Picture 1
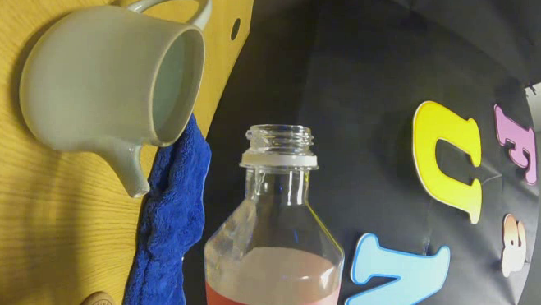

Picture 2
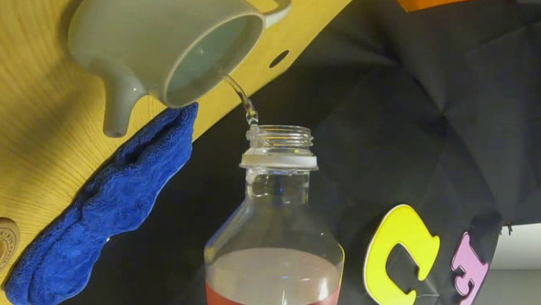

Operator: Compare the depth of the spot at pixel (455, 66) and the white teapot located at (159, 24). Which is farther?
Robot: The spot at pixel (455, 66)
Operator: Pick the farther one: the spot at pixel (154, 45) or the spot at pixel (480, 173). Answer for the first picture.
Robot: The spot at pixel (480, 173)
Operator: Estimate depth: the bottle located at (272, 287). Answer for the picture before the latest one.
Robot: 7 centimetres
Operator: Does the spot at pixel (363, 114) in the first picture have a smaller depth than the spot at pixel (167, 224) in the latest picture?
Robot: Nope
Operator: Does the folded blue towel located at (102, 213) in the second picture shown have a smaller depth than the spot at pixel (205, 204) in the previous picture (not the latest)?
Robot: Yep
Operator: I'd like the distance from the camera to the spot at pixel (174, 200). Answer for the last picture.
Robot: 47 centimetres
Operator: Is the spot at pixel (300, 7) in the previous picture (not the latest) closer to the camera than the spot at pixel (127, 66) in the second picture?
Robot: Nope
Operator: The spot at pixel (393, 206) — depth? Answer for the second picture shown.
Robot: 65 centimetres
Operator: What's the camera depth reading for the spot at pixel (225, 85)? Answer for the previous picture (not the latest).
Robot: 60 centimetres
